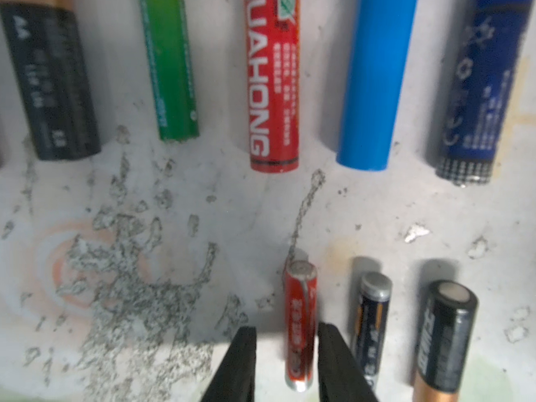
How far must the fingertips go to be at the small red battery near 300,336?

0.8 cm

